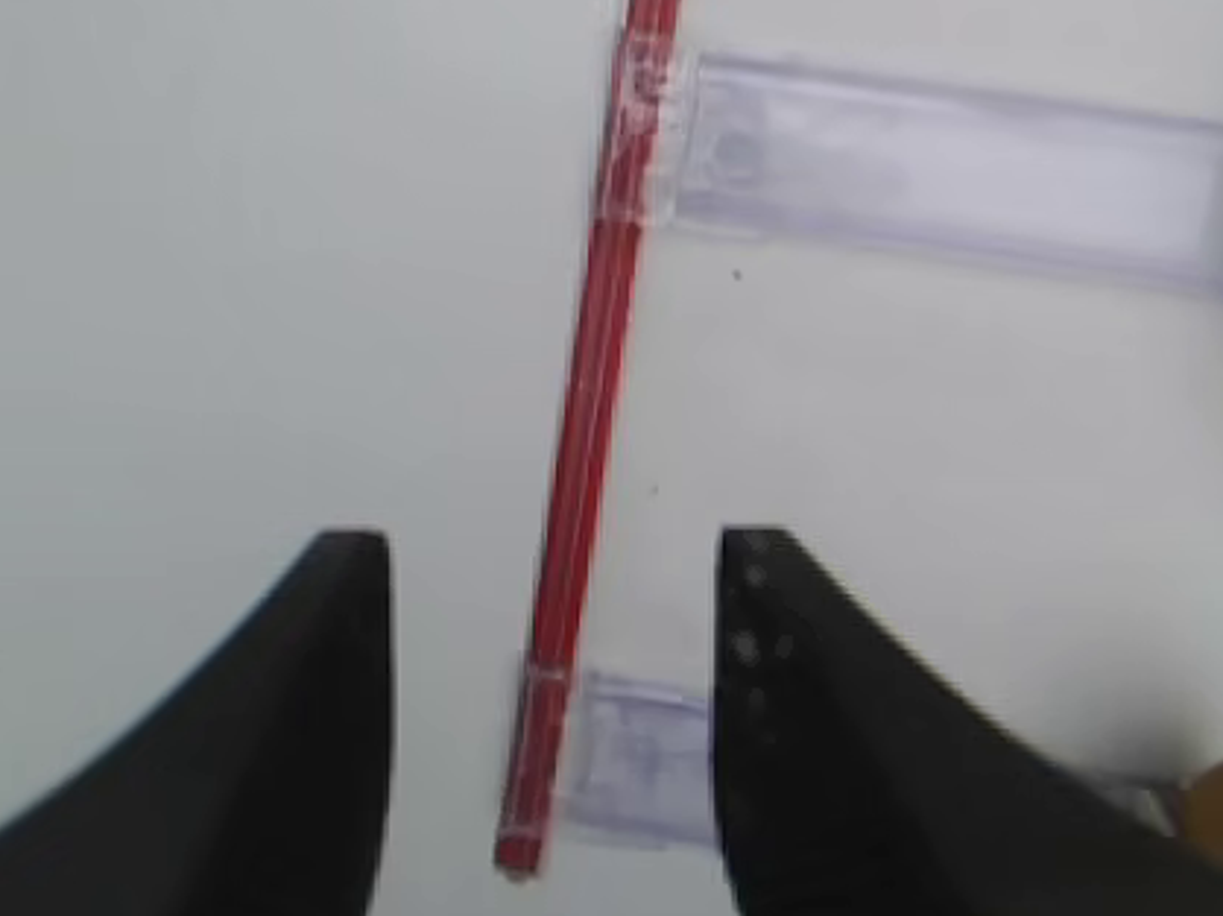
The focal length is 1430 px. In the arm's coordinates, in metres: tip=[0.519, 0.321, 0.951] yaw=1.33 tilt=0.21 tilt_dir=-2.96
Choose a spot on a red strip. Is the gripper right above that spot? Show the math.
Red strip: pixel (604, 399)
Spot straight below the gripper: (617, 275)
Error right in the image ≈ -0.003 m
Error up in the image ≈ -0.027 m
Image right, in the arm's axes = (cos(yaw), sin(yaw)) = (cos(1.33), sin(1.33)) = (0.238, 0.971)
Image up, in the arm's axes = (-sin(yaw), cos(yaw)) = (-0.971, 0.238)
Move = error right × image right + error up × image up = -0.003 × (0.238, 0.971) + (-0.027) × (-0.971, 0.238) = (0.026, -0.009) m
New position = tip + move = (0.519, 0.321) + (0.026, -0.009) = (0.545, 0.312) m
Length of the move = √(0.026² + (-0.009)²) = 0.028 m
Lined up (within 0.02 m)? 0.028 ≥ 0.02, so no
